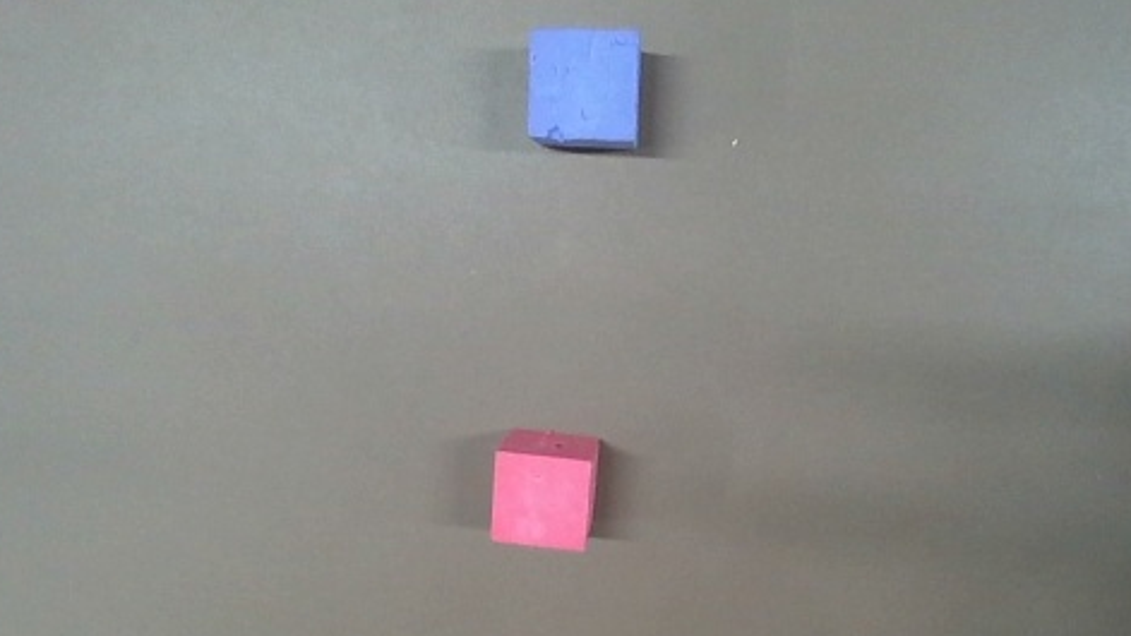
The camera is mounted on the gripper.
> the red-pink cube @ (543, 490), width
2.5in
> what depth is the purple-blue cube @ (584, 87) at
20.4in
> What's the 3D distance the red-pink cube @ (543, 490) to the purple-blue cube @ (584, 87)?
9.3in
